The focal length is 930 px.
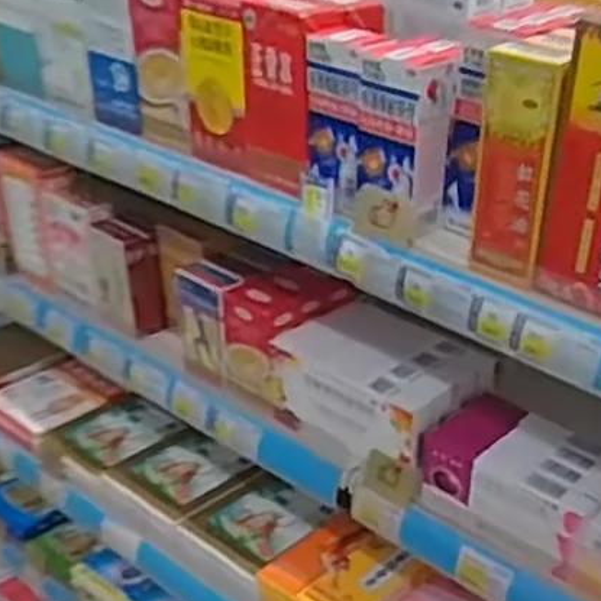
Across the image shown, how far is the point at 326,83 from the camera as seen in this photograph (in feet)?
2.205

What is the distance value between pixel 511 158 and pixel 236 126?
0.848ft

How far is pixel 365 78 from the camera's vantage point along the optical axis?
25.21 inches

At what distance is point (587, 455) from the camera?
0.693m

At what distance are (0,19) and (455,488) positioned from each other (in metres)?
0.613

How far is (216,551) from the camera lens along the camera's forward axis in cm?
93.3

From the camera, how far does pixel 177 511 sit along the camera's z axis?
997 millimetres

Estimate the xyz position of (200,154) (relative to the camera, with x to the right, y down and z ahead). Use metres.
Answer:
(-0.079, -0.115, 0.796)

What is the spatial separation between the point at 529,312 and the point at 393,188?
0.438ft

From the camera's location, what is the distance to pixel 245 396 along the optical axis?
861mm

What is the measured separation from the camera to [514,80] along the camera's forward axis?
561 millimetres

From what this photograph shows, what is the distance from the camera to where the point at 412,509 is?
748 millimetres

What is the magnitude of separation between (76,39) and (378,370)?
38.8 cm

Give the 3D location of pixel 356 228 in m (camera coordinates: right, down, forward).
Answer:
(0.043, -0.051, 0.690)

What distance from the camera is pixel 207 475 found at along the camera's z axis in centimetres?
104.5

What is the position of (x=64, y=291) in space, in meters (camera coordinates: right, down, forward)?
(-0.247, -0.004, 1.029)

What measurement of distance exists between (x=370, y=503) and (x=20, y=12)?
1.797ft
